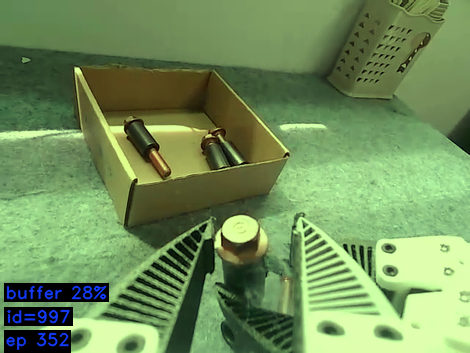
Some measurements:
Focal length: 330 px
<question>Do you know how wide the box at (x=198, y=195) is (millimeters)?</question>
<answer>160</answer>
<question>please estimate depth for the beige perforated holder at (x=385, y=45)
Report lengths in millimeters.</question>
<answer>565</answer>
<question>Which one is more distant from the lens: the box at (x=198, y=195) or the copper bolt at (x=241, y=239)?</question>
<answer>box</answer>
